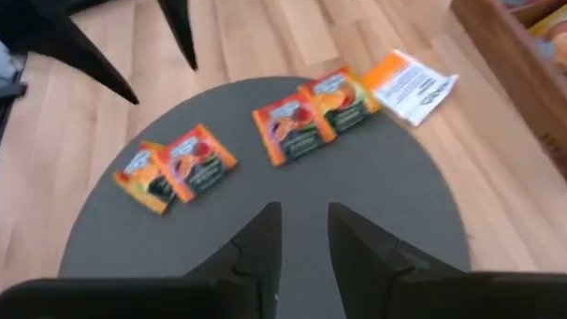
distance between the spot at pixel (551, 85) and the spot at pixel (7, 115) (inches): 25
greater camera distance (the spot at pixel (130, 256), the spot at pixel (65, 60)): spot at pixel (130, 256)
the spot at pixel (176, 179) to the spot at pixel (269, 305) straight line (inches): 10
